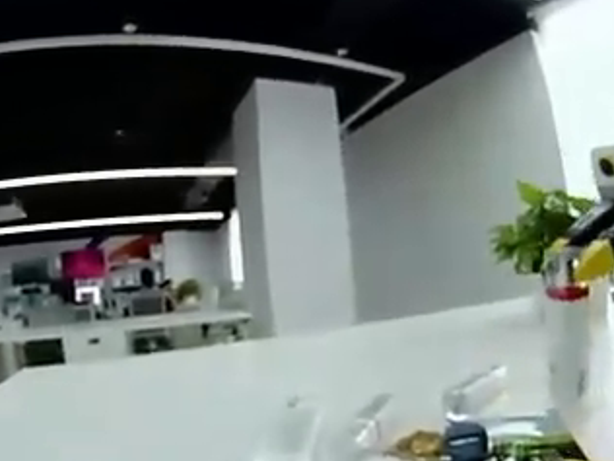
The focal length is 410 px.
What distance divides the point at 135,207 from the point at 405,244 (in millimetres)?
3569

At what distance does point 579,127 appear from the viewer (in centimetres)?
210.3

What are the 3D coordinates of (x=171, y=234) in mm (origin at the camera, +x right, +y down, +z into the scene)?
(-1671, 22, 4911)

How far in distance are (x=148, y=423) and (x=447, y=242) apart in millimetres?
2884

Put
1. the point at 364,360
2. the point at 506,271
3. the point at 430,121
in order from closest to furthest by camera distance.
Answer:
the point at 364,360, the point at 506,271, the point at 430,121

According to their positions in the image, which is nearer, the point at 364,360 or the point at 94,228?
the point at 364,360

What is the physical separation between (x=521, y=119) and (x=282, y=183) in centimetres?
183.8

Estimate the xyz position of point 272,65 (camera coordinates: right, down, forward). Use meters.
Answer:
(-0.285, -1.360, 3.179)

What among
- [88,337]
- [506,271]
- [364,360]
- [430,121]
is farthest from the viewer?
[430,121]

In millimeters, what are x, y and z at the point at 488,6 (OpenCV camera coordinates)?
(1265, -1658, 2446)

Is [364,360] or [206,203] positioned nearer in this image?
[364,360]

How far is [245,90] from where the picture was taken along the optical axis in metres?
3.499

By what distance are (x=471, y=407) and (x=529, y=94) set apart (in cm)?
264.5

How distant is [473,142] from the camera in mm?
2816

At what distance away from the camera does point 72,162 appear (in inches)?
161.02

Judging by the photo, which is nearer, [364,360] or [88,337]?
[364,360]

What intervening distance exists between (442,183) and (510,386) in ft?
9.154

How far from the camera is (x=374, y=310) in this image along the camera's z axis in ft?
12.152

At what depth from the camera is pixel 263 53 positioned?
2.817 metres

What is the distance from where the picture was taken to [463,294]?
2865mm

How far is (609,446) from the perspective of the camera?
233mm

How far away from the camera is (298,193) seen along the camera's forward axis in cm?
324.0

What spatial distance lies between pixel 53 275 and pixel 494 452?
193.91 inches
